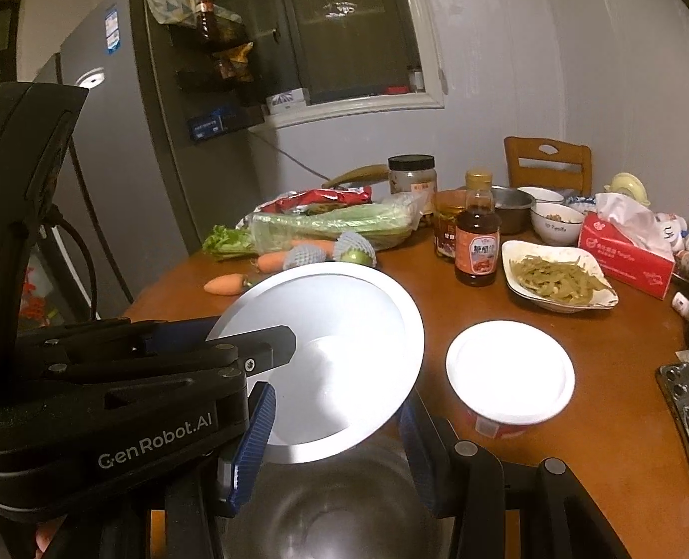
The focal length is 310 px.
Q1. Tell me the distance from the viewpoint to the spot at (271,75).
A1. Depth: 127 cm.

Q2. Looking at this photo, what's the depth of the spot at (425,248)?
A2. Close to 51 cm.

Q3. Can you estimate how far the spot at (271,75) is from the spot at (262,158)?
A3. roughly 45 cm

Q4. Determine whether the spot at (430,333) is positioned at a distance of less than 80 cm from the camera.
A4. Yes

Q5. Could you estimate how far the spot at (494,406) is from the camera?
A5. Maybe 19 cm.

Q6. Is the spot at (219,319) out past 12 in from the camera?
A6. No

